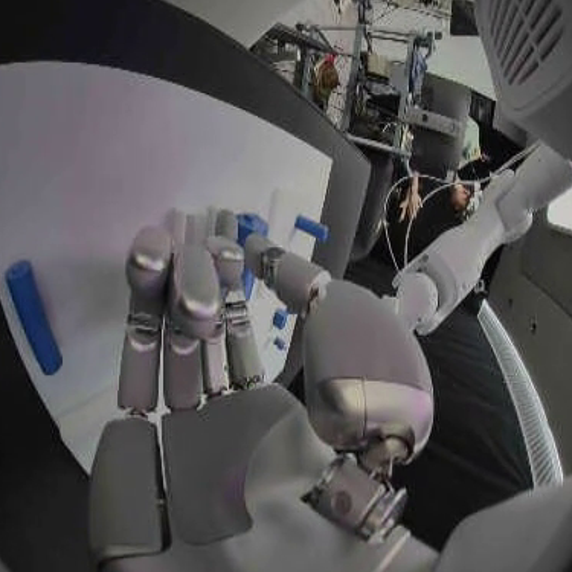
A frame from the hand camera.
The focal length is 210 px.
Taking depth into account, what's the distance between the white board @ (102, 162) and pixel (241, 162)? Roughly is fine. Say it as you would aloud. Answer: eleven centimetres
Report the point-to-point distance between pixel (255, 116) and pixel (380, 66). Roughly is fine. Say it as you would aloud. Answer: one hundred thirty-five centimetres
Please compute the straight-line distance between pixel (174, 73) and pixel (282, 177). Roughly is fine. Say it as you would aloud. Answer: fourteen centimetres
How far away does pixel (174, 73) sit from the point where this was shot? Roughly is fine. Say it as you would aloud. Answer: eight centimetres
